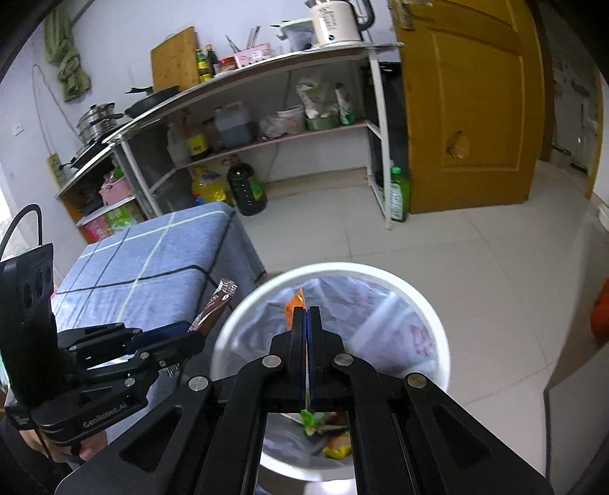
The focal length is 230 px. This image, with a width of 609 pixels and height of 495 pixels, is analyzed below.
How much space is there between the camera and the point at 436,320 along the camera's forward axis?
201 mm

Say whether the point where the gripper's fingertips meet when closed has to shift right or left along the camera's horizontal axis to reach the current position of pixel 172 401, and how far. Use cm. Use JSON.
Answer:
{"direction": "left", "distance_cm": 4.1}

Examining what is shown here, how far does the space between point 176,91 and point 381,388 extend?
1.20 m

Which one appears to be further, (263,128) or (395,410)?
(263,128)

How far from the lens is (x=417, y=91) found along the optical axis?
61.4cm

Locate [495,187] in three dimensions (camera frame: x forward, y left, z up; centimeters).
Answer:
(81.8, -94.0, 33.7)

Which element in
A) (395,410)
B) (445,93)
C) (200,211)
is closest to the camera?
(395,410)

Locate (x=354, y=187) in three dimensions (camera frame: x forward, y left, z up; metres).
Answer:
(1.237, -0.285, 0.377)

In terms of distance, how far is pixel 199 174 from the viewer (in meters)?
1.13

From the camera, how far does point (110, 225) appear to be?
1016mm

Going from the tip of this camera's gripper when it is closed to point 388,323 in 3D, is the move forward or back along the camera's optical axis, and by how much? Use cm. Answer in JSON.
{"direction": "forward", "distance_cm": 13.2}

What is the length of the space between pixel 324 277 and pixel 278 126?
871 mm

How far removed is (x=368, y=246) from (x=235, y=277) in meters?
0.62

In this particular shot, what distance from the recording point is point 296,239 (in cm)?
101.6

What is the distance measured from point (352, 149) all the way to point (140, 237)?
1.08 metres

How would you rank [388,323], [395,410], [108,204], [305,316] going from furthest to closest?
1. [108,204]
2. [388,323]
3. [305,316]
4. [395,410]

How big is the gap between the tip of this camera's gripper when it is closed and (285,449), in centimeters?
15.4

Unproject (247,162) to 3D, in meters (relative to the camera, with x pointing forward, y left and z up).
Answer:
(1.191, 0.304, 0.515)

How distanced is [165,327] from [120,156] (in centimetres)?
98.3

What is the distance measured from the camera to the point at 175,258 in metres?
0.35

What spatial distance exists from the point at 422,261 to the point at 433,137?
490mm

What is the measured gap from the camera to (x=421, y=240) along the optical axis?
33.47 inches

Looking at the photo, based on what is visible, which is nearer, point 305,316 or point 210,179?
point 305,316

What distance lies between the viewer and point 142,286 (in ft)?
1.03

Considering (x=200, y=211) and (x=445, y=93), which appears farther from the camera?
(x=445, y=93)

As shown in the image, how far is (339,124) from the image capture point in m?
0.91

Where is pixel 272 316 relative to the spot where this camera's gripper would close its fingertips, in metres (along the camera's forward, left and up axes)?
(0.168, 0.041, -0.043)
